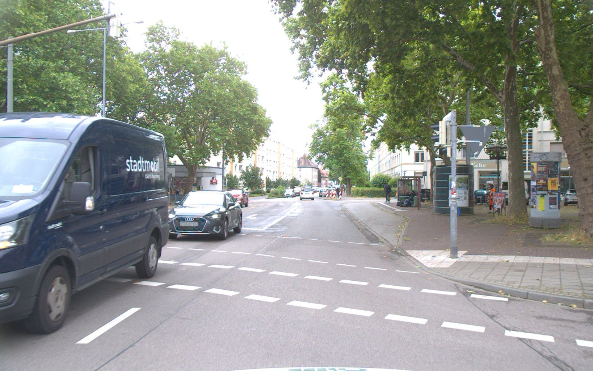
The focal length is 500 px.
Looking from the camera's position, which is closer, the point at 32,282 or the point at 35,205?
the point at 32,282

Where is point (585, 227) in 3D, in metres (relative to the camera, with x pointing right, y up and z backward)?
(8.50, -1.27, -14.94)

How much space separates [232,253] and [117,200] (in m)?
5.52

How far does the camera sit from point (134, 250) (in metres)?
7.46

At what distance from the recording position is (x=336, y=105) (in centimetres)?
3545

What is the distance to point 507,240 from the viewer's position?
15.9m

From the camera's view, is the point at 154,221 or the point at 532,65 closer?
the point at 154,221

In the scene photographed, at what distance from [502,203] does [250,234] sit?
16.8 m

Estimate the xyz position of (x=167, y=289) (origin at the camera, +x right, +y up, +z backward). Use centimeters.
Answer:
(-206, -158, -770)

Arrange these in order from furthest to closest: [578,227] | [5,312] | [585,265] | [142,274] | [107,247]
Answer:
[578,227] > [585,265] > [142,274] > [107,247] > [5,312]

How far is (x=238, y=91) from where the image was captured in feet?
180

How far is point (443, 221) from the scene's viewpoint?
24173 mm

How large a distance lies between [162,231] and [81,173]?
2.60 m

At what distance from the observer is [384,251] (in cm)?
1387

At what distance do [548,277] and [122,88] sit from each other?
34.8 m

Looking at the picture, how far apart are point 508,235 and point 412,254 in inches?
240

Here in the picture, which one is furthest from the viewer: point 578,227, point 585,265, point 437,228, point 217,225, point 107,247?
point 437,228

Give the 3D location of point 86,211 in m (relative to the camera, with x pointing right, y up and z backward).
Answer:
(-2.37, -0.30, -5.50)

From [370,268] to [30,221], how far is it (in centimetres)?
742

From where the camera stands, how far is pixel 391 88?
29.3 meters

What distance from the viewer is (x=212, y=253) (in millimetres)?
12343

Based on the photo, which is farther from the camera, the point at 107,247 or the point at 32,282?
the point at 107,247

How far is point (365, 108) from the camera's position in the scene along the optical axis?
36816mm
